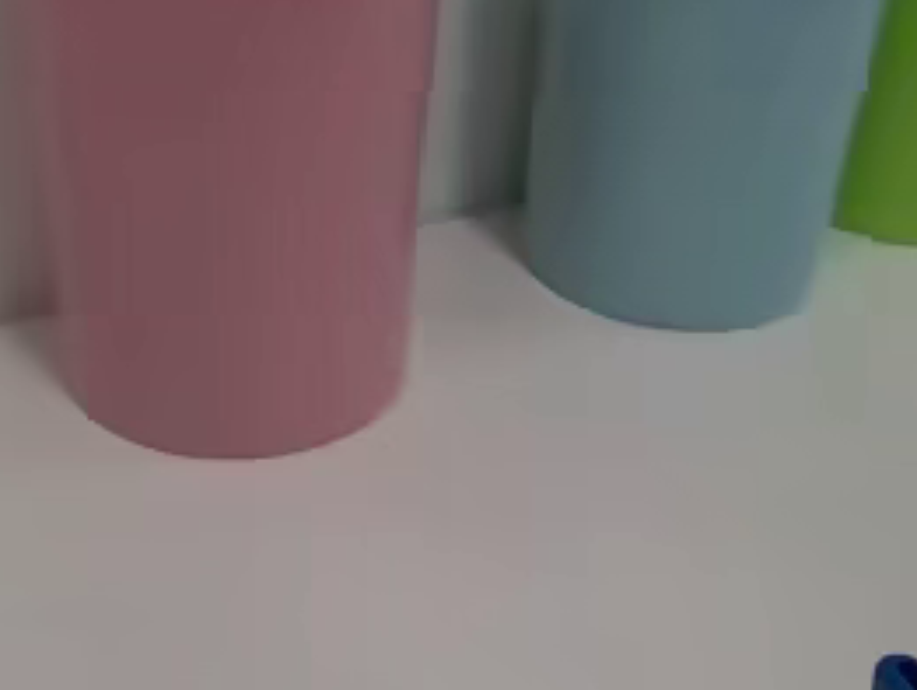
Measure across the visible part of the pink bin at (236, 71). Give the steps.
Real span ≈ 14.4 cm
Edges: (40, 131), (421, 131)
Span in pixels = 421 − 40 = 381 px
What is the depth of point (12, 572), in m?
0.496
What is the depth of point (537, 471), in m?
0.559
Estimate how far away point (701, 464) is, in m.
0.566
